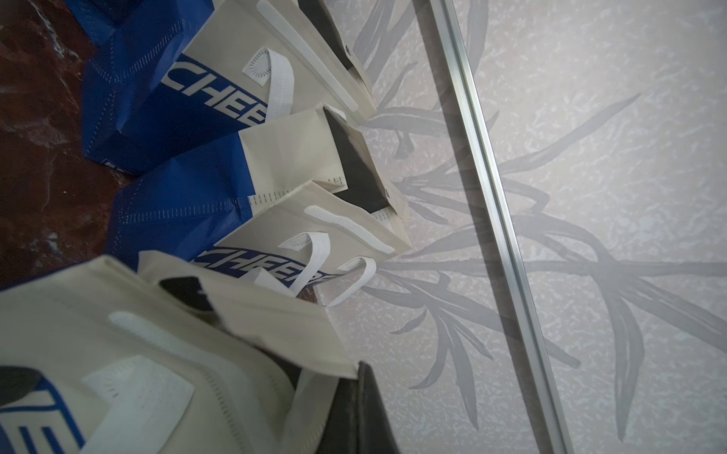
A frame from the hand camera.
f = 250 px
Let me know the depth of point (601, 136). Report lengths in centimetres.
37.9 centimetres
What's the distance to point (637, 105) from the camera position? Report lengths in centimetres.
35.9 centimetres
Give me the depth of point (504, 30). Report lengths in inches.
15.6 inches
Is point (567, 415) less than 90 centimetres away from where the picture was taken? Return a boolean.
true
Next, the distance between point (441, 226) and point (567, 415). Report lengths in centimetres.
39.1 centimetres
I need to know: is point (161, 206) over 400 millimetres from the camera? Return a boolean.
false
